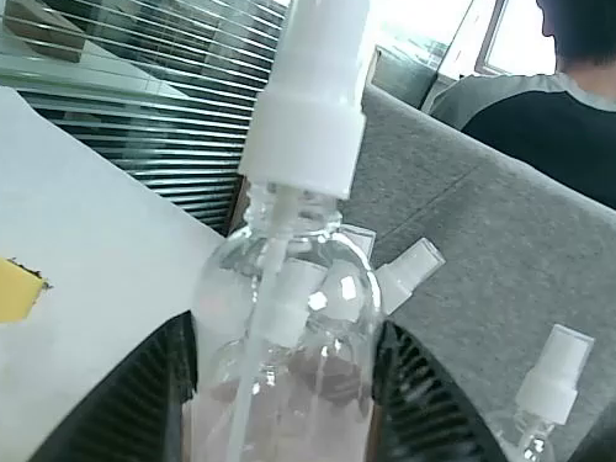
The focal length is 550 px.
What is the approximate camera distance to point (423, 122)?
46.8cm

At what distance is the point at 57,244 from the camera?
435 millimetres

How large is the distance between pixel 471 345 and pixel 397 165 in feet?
0.53

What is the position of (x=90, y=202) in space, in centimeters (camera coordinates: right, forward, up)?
(-20.9, 53.1, 2.7)

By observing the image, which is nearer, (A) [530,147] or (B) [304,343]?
(B) [304,343]

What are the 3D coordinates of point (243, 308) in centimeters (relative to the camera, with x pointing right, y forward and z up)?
(-1.3, 11.4, -1.6)

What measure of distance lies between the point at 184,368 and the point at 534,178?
14.41 inches

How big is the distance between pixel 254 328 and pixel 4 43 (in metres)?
0.94

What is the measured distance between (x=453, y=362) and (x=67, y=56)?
85.5 centimetres

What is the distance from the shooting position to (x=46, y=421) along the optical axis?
28.0cm

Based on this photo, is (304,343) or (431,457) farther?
(304,343)

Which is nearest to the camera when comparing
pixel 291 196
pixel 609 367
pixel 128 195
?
pixel 291 196

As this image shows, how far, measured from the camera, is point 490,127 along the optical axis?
2.359 ft

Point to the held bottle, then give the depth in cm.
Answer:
(279,360), 11.1 cm

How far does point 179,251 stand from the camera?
0.51m

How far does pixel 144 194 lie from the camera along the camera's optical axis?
0.61 metres

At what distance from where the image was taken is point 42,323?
1.136 ft

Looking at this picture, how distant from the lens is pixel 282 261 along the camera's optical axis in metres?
0.11
